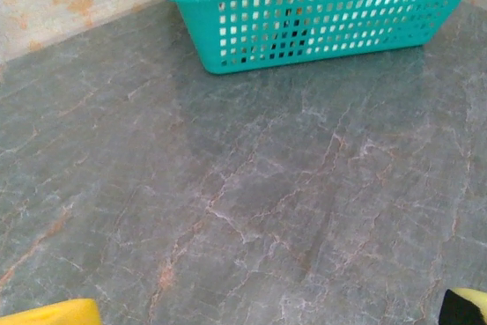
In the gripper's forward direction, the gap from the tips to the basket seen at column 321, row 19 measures 31 centimeters.
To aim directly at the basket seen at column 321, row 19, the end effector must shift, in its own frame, up.
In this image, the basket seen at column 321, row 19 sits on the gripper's right.
